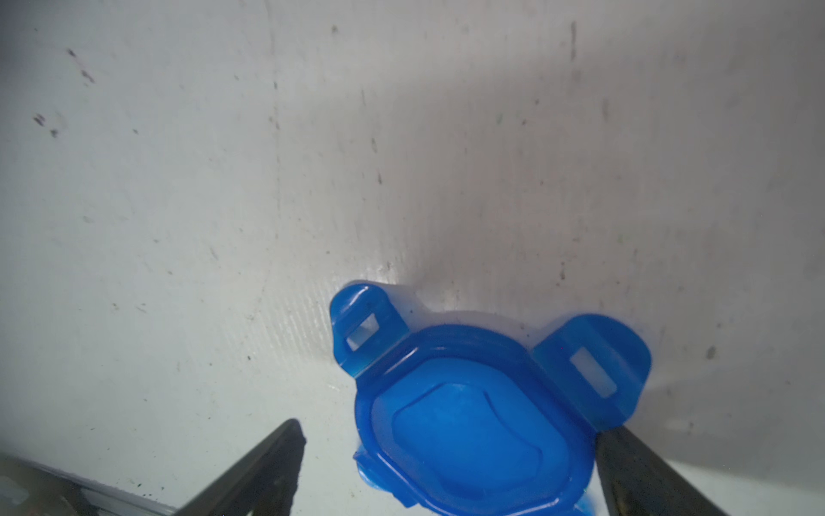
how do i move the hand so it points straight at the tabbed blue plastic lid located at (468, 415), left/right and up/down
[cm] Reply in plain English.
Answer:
Shift 1.0 centimetres right and 0.8 centimetres up.
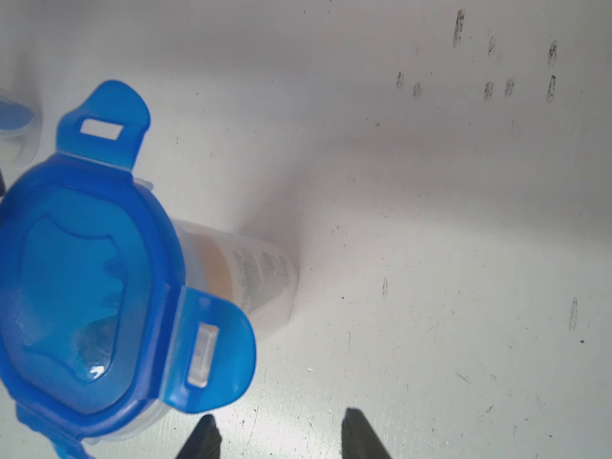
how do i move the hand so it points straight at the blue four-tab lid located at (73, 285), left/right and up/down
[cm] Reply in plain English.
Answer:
Shift 6.4 centimetres left and 2.9 centimetres up.
